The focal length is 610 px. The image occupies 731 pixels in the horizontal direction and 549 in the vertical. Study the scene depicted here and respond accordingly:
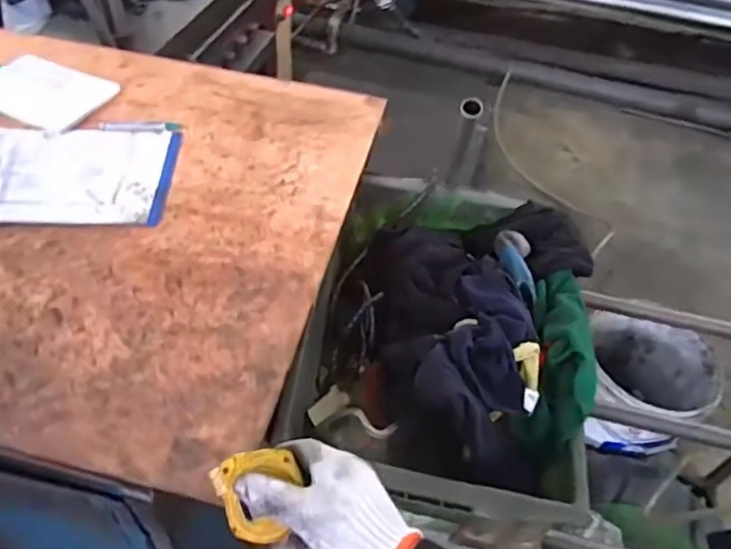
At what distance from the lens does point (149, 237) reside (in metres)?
0.852

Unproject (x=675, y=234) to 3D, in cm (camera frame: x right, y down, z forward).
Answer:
(114.3, -14.9, 226.9)

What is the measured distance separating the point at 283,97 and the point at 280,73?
1439 mm

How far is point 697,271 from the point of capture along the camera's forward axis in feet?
7.305

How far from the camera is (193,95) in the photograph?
1.094 m

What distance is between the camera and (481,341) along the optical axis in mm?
765

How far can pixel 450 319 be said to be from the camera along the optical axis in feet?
2.852

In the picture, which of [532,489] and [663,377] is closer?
[532,489]

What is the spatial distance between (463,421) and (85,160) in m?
0.699

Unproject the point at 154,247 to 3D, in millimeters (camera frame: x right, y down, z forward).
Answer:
(-294, -37, 838)

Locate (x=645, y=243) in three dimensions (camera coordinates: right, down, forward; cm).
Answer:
(104.9, -12.0, 230.1)

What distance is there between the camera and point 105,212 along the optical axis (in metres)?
0.878

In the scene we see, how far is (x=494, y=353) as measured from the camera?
30.78 inches

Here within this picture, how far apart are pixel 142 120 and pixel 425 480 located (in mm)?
756

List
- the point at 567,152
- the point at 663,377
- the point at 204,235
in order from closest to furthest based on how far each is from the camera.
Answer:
the point at 204,235 < the point at 663,377 < the point at 567,152

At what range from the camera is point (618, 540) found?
1346 millimetres

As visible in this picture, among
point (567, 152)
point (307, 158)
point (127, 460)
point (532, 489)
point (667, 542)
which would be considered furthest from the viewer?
point (567, 152)

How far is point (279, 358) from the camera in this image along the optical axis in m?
0.727

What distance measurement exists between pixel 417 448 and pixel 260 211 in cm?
40.6

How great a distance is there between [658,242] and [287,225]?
6.195ft

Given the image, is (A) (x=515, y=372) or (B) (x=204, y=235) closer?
(A) (x=515, y=372)

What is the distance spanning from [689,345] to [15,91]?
5.300 ft

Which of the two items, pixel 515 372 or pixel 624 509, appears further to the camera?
pixel 624 509
